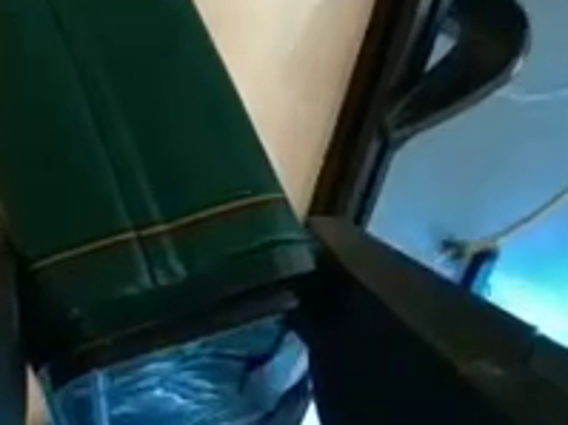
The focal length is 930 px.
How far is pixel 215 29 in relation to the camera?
332 mm

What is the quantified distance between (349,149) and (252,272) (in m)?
0.33

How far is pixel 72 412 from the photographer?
97mm

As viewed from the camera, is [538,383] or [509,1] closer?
[538,383]

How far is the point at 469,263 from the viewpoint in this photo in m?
2.88

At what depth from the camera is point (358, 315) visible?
91mm

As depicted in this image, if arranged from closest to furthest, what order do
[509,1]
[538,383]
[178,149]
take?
[538,383] → [178,149] → [509,1]

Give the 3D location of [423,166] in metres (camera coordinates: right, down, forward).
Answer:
(0.325, -0.116, 2.406)

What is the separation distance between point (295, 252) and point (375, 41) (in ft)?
1.00

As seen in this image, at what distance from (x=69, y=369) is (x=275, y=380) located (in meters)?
0.03

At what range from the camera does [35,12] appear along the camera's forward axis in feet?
0.33

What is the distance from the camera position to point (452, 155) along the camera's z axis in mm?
2473

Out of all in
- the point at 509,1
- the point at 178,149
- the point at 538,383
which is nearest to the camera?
the point at 538,383

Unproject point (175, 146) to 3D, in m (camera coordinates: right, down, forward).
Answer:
(-0.011, -0.007, 0.097)

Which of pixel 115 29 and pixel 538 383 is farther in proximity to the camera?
pixel 115 29

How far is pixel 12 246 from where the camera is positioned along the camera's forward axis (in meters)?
0.09

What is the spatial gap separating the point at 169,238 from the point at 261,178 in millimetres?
12

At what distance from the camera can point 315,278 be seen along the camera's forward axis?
0.325 feet

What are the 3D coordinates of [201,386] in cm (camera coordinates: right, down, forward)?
(-0.9, 1.9, 10.4)

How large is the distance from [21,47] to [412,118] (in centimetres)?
31.5

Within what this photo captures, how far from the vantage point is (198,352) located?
95 mm

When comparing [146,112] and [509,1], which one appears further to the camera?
[509,1]

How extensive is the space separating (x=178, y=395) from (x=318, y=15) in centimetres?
28.0
